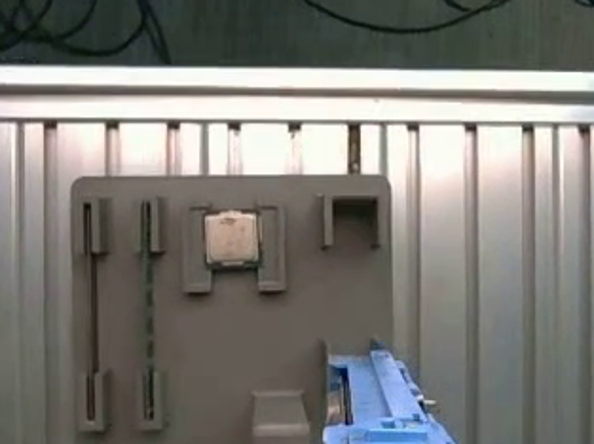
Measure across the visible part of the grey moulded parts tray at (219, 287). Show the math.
Real size ≈ 18.8 cm
Edge pixels: (74, 347), (367, 347)
Size in pixels = 367 − 74 = 293 px
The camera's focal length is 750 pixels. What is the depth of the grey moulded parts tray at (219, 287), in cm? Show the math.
Distance from the camera = focal length × real size / size in pixels = 750 × 18.8 / 293 = 48.1 cm
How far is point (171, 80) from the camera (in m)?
0.493
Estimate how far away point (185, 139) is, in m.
0.496
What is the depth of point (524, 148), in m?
0.518
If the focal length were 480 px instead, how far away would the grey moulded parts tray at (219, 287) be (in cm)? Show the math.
Distance from the camera = focal length × real size / size in pixels = 480 × 18.8 / 293 = 30.8 cm
